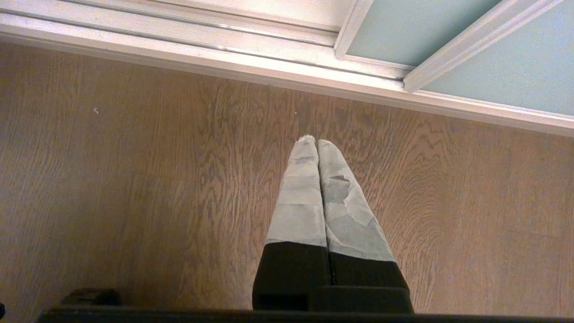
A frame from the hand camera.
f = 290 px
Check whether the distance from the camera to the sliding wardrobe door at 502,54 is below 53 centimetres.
Yes.
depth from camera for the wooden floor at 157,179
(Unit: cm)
60.4 centimetres, roughly.
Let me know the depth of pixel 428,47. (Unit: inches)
17.8 inches.
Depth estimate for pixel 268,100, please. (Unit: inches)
Its depth is about 24.4 inches.
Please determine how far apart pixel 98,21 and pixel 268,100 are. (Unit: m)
About 0.352 metres apart.
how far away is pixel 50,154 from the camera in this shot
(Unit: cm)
Close to 59.4 centimetres.
